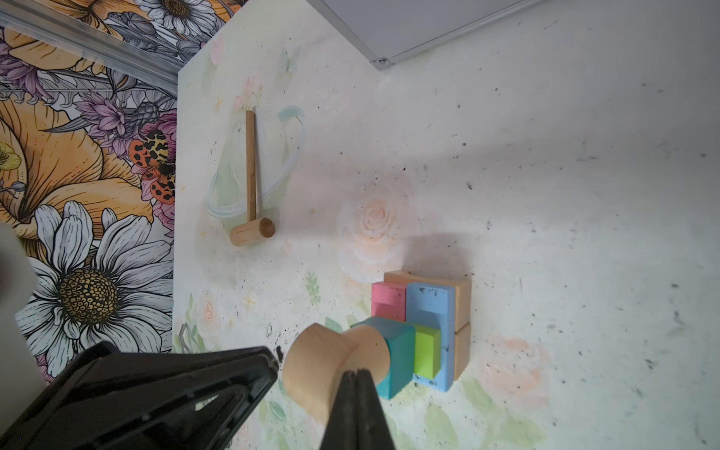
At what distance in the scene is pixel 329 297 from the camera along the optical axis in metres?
0.28

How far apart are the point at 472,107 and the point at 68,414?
27.0 centimetres

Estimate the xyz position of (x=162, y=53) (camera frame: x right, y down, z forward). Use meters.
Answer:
(-0.419, -0.338, 0.560)

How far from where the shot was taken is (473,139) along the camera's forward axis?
0.20 m

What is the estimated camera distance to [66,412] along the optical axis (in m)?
0.10

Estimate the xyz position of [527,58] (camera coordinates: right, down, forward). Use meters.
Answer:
(0.113, -0.104, 0.182)

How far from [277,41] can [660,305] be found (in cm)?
44.1

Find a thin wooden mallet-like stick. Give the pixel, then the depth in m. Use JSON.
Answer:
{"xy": [251, 199], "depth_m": 0.358}

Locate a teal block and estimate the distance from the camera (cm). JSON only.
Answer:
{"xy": [397, 353], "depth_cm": 13.9}

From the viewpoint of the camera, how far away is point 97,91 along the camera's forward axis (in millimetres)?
517

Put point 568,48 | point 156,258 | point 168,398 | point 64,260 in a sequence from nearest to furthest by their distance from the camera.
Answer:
1. point 168,398
2. point 568,48
3. point 64,260
4. point 156,258

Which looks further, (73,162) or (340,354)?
(73,162)

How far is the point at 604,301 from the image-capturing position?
0.15 meters

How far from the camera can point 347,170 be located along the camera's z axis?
0.897 ft

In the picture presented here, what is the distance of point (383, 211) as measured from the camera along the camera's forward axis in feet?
0.80

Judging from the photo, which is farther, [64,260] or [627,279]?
[64,260]

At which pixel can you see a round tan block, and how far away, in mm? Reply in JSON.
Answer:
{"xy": [325, 364], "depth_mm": 102}

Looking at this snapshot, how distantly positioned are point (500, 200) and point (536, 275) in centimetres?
5.2

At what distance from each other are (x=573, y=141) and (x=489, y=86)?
6.7 centimetres

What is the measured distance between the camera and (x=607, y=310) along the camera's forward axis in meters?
0.15
